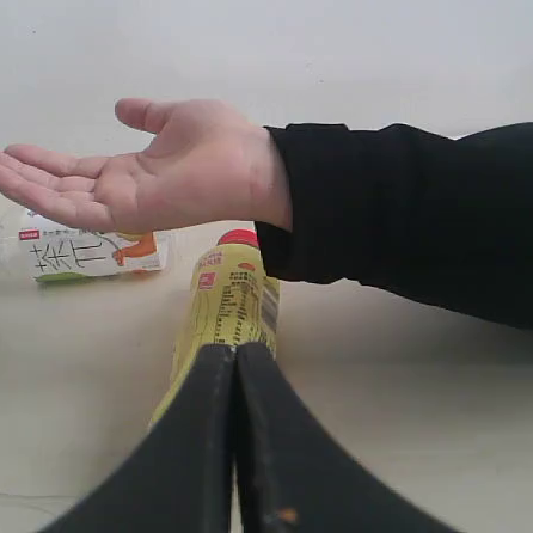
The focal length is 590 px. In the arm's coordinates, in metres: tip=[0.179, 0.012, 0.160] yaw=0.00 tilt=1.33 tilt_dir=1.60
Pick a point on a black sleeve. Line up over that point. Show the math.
Black sleeve: pixel (443, 221)
Where the gripper would land: below the picture
Offset right in the picture: about 0.096 m
Offset up in the picture: about 0.149 m
Picture right, in the arm's axes = (cos(yaw), sin(yaw)) = (cos(0.00), sin(0.00)) = (1.000, 0.000)
Picture up, in the arm's axes = (-sin(yaw), cos(yaw)) = (0.000, 1.000)
Move = offset right * picture right + offset up * picture up = 0.096 * (1.000, 0.000) + 0.149 * (0.000, 1.000) = (0.096, 0.149) m
Target = tip + move = (0.179, 0.012) + (0.096, 0.149) = (0.275, 0.161) m
Length of the move = sqrt(0.096^2 + 0.149^2) = 0.177 m
Lined up before moving (within 0.02 m)? 0.177 >= 0.02, so no
